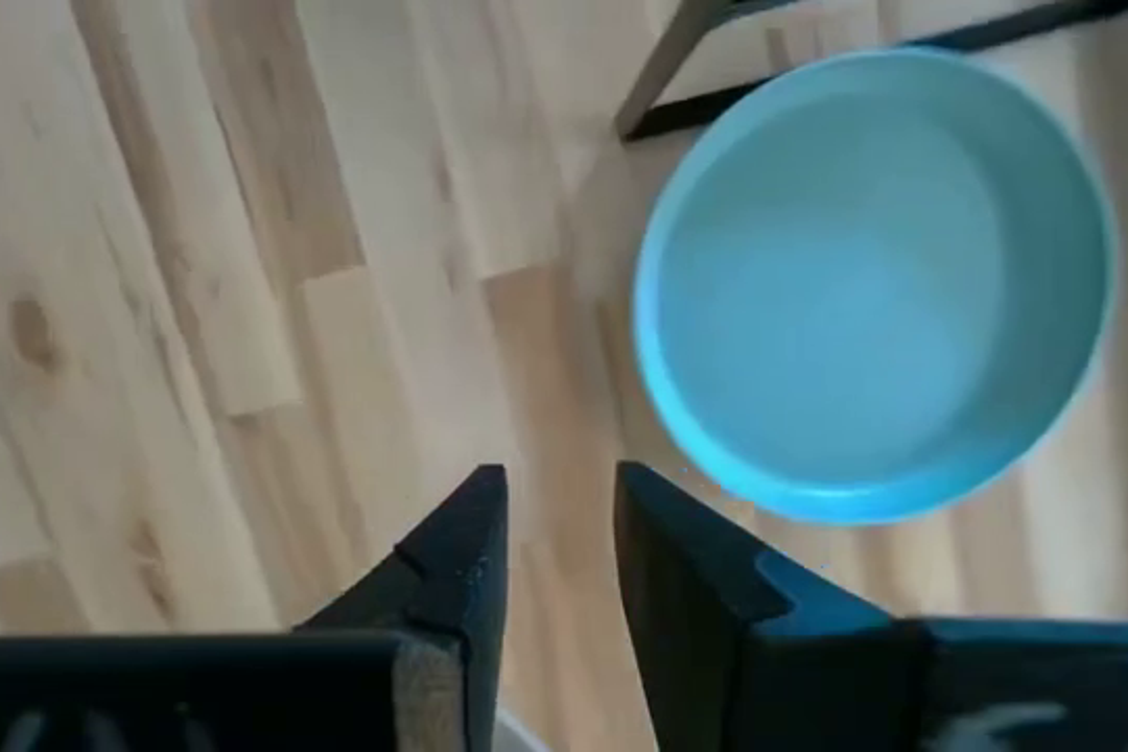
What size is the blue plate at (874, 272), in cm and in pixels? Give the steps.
Physical span ≈ 18.7 cm
Opposite edges: (695, 463), (1046, 111)
Span in pixels = √((1046 - 695)² + (463 - 111)²) = 497 px
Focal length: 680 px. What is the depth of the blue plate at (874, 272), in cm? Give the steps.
Distance from the camera = focal length · physical span / span in pixels = 680 · 18.7 / 497 = 25.6 cm
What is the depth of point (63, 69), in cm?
27.6
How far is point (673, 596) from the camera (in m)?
0.08
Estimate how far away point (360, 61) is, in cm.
27.3
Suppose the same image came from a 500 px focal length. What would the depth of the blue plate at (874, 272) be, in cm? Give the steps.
Distance from the camera = focal length · physical span / span in pixels = 500 · 18.7 / 497 = 18.8 cm
